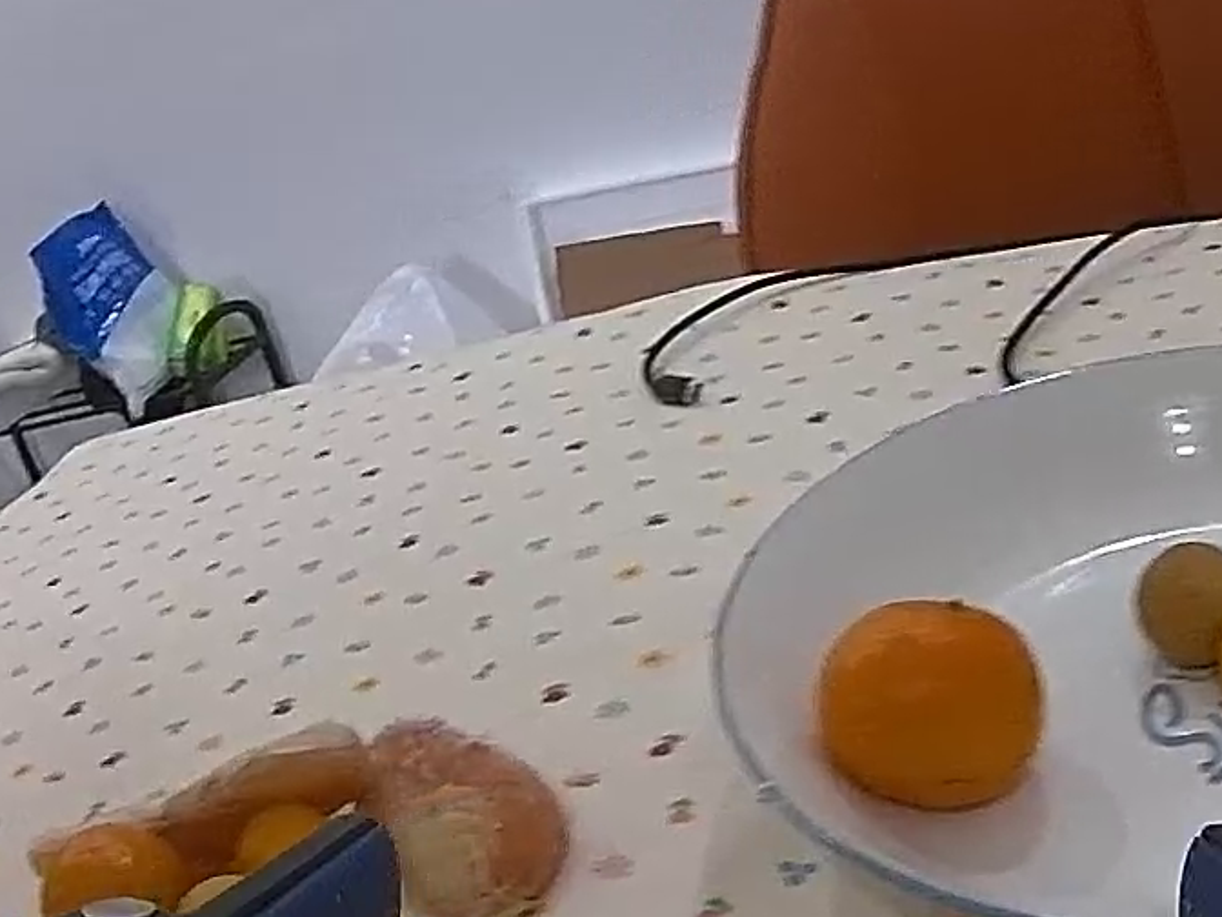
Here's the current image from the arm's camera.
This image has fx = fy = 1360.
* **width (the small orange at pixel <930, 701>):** 1.6 inches
